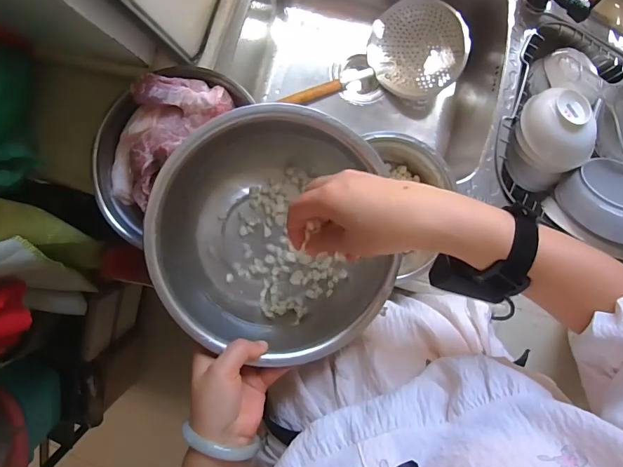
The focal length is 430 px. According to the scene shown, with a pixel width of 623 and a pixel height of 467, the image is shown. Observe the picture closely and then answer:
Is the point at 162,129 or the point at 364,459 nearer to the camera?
the point at 364,459

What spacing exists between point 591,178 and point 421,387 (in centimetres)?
40.4

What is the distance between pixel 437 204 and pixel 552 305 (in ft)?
0.41

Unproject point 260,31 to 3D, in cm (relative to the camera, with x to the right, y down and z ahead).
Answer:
(-8.3, -34.0, 66.4)

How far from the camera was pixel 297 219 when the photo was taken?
355mm

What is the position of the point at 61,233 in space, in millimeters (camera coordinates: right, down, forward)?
(-324, 2, 493)

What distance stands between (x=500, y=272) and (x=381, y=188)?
108mm

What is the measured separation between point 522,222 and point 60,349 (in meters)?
0.93

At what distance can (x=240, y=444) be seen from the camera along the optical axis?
1.053ft

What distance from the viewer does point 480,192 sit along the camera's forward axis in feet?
1.86

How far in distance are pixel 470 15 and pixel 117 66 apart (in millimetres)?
545

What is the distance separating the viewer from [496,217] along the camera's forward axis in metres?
0.29

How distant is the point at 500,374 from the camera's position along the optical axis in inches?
12.33

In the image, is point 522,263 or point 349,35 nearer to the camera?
point 522,263

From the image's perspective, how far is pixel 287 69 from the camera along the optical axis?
2.357 feet

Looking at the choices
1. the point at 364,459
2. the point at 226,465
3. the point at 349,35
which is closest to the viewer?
the point at 364,459

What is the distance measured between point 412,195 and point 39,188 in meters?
0.58

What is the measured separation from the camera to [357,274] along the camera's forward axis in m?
0.43

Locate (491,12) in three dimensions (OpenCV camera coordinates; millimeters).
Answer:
(285, -339, 564)

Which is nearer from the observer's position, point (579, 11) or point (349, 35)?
point (579, 11)

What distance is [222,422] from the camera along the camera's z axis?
316 millimetres

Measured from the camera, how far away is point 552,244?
28.1cm

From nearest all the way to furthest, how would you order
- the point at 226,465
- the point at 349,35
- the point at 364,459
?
the point at 364,459, the point at 226,465, the point at 349,35
